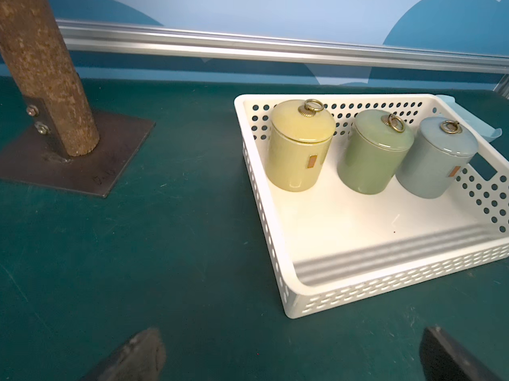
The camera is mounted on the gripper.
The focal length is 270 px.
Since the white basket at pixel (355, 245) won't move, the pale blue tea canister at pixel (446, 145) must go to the left in the image to meet it.
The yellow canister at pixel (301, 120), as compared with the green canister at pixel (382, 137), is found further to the left in the image.
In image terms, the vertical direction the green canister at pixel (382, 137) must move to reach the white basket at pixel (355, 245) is down.
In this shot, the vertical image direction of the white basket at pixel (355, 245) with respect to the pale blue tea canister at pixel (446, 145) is down.
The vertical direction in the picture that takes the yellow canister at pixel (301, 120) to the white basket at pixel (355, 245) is down.
